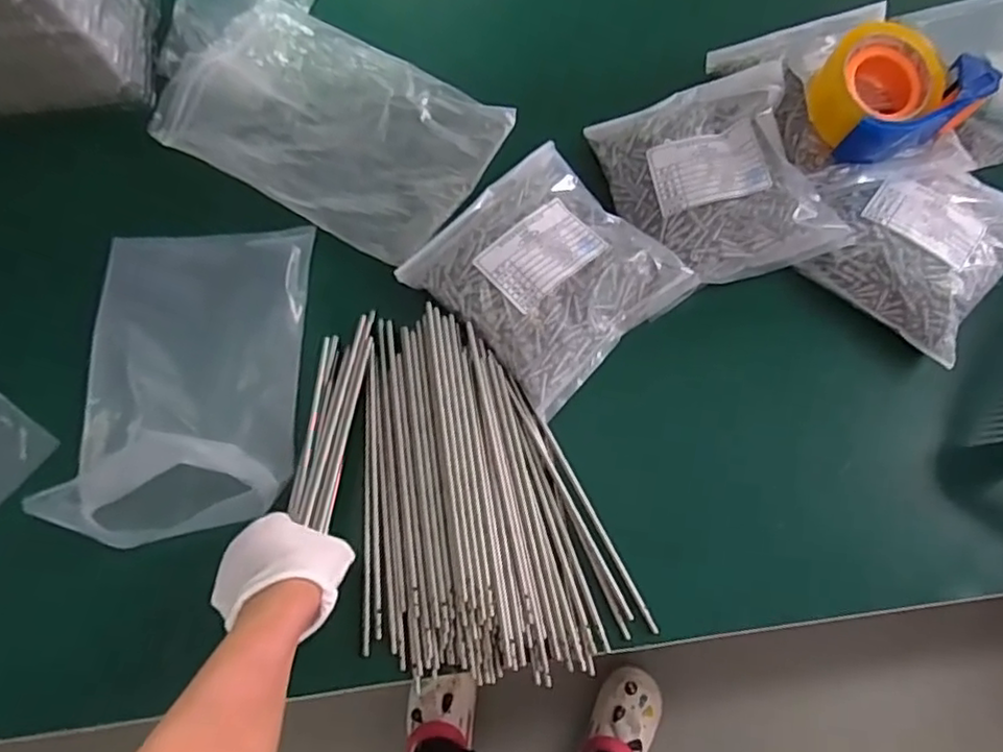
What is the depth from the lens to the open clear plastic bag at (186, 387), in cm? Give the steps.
Opposite edges: (160, 237), (160, 541)
True size across the view ~ 25.4 cm
Size in pixels = 541 - 237 = 304 px
Focal length ~ 660 px
Distance from the camera = focal length * true size / size in pixels = 660 * 25.4 / 304 = 55.1 cm
